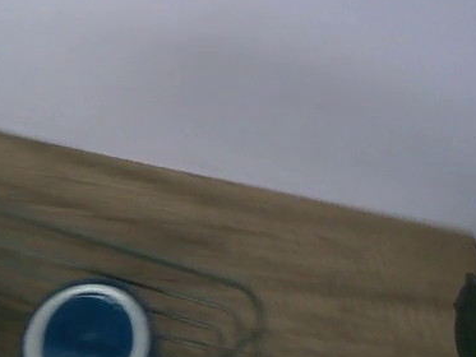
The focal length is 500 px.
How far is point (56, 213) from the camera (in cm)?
47.0
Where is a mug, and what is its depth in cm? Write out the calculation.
Position in the image: (87, 348)
Edge pixels: (22, 355), (157, 355)
Apparent size = 157 - 22 = 135 px
True size ≈ 8.0 cm
Distance from the camera = focal length × true size / apparent size = 500 × 8.0 / 135 = 29.6 cm
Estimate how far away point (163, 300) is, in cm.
43.6
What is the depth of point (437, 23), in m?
0.341
